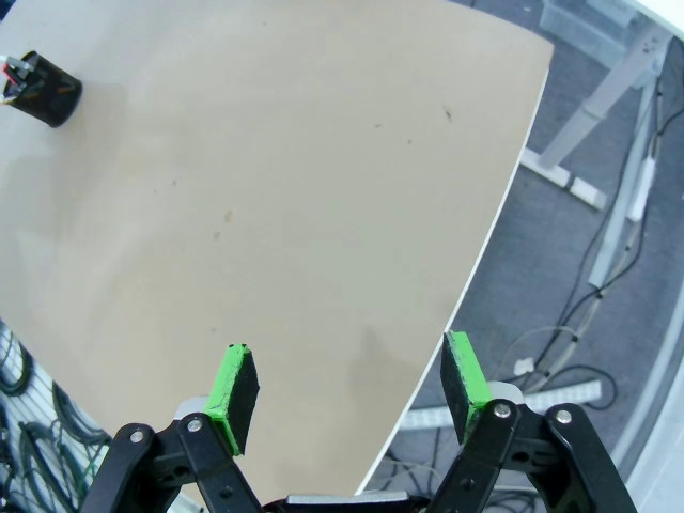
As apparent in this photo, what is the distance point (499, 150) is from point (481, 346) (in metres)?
0.983

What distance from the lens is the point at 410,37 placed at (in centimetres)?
34.6

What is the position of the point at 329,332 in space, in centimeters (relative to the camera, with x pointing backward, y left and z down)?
(-33.1, 1.1, 5.9)

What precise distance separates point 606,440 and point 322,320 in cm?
133.5

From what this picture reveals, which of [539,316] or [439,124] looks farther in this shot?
[539,316]

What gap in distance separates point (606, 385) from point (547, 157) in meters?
0.812

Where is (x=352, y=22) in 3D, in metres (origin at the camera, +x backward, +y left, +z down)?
(-0.359, -0.010, -0.258)

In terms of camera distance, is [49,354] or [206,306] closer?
[206,306]

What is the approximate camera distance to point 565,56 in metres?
1.216

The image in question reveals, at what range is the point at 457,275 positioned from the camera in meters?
0.317

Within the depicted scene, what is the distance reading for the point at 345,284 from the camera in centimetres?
33.3

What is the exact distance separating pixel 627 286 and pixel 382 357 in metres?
1.248

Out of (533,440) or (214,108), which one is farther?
(214,108)

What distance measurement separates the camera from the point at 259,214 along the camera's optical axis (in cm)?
35.3

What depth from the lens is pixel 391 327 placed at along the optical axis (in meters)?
0.323

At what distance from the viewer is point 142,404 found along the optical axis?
0.356 metres

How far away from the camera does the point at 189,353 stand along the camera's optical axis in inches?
13.84
